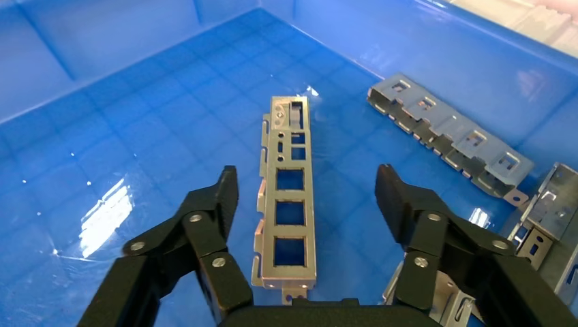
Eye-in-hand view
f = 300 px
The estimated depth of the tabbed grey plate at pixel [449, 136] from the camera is twenty centimetres.
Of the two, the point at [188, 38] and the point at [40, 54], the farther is the point at [188, 38].
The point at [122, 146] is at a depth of twenty-one centimetres.
